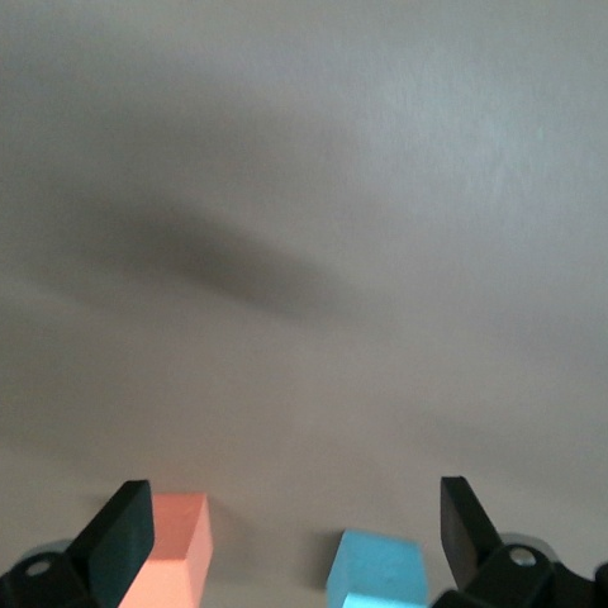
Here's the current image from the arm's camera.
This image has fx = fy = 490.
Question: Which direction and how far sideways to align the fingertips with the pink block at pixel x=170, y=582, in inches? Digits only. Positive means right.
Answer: -3.6

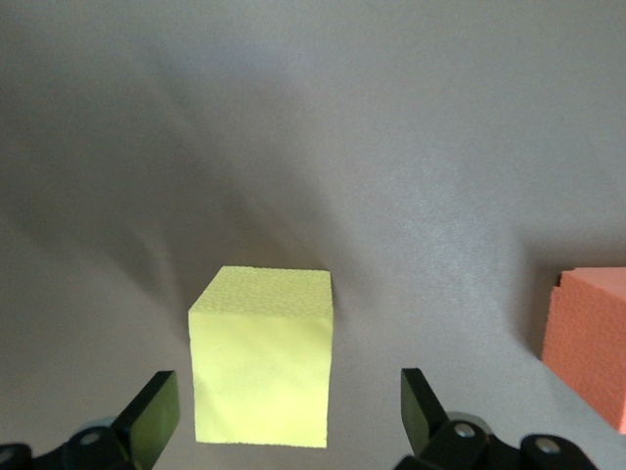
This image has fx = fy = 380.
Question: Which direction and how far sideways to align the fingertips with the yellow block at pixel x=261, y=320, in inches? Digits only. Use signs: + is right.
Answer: -0.4

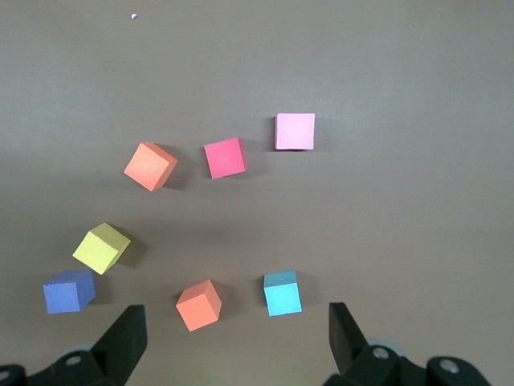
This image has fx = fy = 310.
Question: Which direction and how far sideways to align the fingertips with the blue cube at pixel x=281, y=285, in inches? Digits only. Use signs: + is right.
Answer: 2.2

